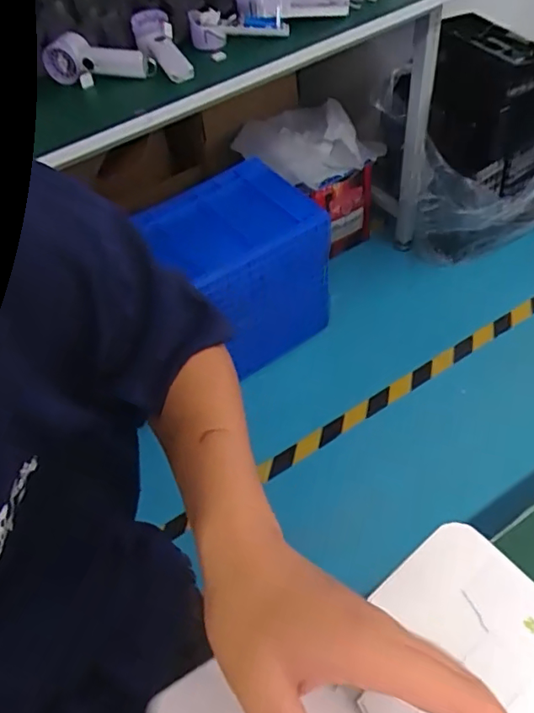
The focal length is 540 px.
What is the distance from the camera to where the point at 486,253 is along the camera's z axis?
1.57 meters

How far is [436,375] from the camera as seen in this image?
1.33 meters

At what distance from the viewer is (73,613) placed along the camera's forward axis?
408 millimetres

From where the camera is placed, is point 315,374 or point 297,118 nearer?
point 315,374

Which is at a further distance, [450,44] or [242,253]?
[450,44]

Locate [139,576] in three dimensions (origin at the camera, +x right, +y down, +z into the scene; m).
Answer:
(-0.109, 0.189, 0.463)

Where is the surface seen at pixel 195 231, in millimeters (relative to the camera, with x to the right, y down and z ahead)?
(-162, -284, 1229)

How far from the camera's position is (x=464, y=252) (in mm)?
1572

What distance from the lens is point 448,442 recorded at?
1247 millimetres

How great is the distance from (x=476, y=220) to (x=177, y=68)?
913 millimetres

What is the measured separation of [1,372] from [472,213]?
1.38 metres

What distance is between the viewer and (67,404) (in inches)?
12.98

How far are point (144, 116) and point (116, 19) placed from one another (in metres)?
0.25

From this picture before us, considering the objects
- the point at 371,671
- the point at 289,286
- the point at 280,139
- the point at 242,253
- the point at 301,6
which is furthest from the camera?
the point at 280,139

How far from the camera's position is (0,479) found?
11.64 inches

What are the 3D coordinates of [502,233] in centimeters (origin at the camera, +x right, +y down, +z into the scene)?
(67.1, -34.9, 154.2)

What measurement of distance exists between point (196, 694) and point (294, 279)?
1.05m

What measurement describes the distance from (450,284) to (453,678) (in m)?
1.46

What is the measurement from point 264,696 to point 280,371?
113.7cm

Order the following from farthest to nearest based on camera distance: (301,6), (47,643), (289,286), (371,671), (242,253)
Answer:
1. (289,286)
2. (242,253)
3. (301,6)
4. (47,643)
5. (371,671)

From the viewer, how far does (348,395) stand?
135.9 cm

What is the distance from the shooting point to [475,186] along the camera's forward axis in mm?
1386

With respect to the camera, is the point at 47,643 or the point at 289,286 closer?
the point at 47,643
